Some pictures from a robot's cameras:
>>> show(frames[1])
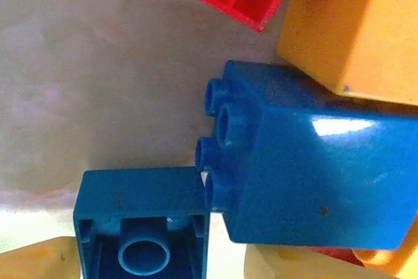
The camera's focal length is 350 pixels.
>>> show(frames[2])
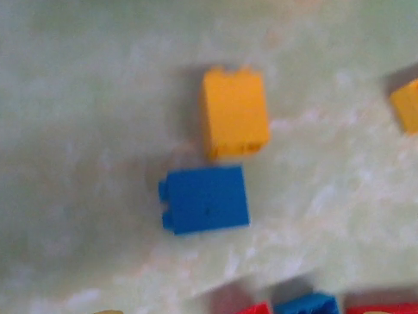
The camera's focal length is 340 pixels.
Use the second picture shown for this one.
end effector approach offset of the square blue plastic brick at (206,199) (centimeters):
8.0
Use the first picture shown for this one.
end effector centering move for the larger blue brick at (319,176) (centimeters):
3.1 to the right, 3.0 up
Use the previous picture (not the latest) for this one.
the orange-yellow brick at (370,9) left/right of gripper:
right
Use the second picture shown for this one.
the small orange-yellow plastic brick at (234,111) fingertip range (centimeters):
11.3
